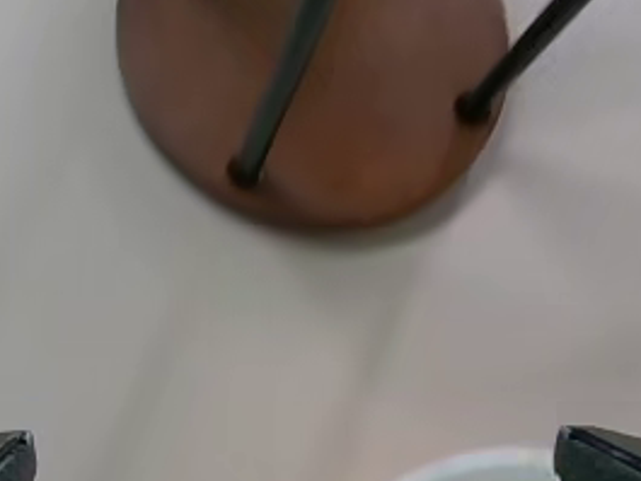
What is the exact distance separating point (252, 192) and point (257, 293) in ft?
0.09

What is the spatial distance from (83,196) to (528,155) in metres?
0.12

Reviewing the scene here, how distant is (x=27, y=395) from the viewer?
22.6cm

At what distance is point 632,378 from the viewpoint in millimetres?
270

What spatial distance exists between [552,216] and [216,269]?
95mm

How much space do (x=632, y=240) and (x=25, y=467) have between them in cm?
21.9

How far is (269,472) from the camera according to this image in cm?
23.6

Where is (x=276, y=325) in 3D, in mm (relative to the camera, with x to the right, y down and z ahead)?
(-12, 22, 247)

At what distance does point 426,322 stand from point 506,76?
0.07 m

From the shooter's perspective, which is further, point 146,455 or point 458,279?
point 458,279

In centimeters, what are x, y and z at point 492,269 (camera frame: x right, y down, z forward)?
(4.6, 0.8, 26.8)

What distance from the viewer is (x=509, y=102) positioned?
0.28 metres

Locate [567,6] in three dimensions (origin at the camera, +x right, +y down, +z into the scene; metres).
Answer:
(0.049, -0.047, 0.210)

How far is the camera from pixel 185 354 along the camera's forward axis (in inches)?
9.41

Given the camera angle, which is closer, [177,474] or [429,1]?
[177,474]

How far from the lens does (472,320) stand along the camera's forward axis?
262mm

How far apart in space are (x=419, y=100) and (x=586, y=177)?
0.176 ft

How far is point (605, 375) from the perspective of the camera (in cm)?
26.8

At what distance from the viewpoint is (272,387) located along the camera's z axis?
243mm

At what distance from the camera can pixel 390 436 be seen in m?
0.25
